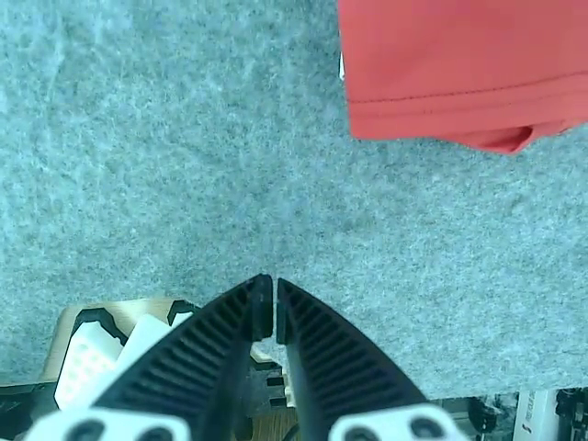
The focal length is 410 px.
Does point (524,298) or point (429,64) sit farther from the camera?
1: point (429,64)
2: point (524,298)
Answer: 2
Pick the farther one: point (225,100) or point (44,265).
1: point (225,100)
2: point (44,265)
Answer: 2
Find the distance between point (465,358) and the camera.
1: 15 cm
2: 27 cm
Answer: 2
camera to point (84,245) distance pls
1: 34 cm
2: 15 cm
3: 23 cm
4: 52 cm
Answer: 3
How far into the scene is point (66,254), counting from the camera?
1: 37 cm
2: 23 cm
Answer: 2
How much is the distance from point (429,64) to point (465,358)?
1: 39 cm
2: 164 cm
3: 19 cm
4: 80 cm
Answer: 3
